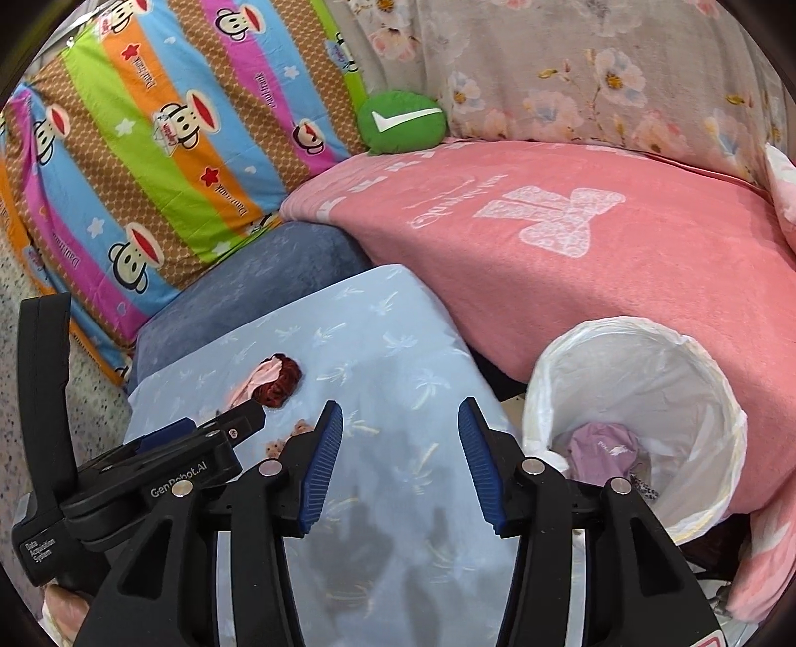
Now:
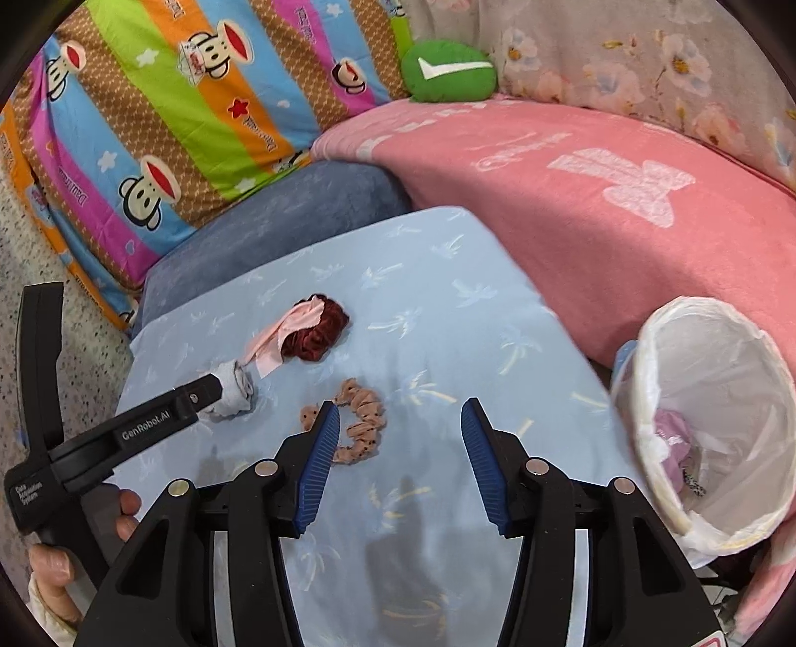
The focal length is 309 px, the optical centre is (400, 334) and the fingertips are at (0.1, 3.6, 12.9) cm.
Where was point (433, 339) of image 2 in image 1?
[364, 384]
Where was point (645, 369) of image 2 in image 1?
[536, 394]
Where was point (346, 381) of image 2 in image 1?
[298, 421]
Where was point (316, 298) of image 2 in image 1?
[275, 358]
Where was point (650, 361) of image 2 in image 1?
[543, 386]
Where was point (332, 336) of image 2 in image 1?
[288, 388]
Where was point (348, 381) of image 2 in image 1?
[299, 422]
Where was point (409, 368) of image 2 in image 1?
[346, 409]
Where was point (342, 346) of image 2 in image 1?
[297, 395]
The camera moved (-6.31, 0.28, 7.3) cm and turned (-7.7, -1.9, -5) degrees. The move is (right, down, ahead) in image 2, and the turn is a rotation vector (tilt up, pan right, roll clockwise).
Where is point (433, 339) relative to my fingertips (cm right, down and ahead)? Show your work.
Match in image 1: (364, 384)
Lens distortion: small
With the camera's turn undone = (364, 384) rotated by (7.7, 1.9, 5) degrees = (372, 339)
Parallax in x = 372 - 433 = -61 px
Pixels from centre = 372 - 400 = -28 px
Depth = (focal length * move right - pixels from centre * move ahead) / parallax = (309 * (-6.31) - (-28) * 7.3) / (-61) = (-1949.79 - (-204.4)) / (-61) = -1745.39 / (-61) = 28.6 cm
Right of the camera = (x - centre x) * depth / focal length = (433 - 400) * 28.6 / 309 = 3.1 cm
Down from the camera = (y - centre y) * depth / focal length = (339 - 334) * 28.6 / 309 = 0.5 cm
Offset = (right, down, depth) - fingertips = (3.1, 0.5, 28.6) - (0.1, 3.6, 12.9) = (3.0, -3.1, 15.7) cm
If I closed now, would that point be between the fingertips? no
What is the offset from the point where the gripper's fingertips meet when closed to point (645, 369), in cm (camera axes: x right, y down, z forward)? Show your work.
Match in image 1: (536, 394)
Lens distortion: too large to triangulate
Depth by eye ≈ 18.4 cm
Right of the camera ≈ 19.1 cm
Down from the camera ≈ 2.7 cm
Offset = (right, down, depth) - fingertips = (19.1, 2.7, 18.4) - (0.1, 3.6, 12.9) = (19.0, -0.9, 5.5) cm
If I closed now, would that point be between the fingertips? no
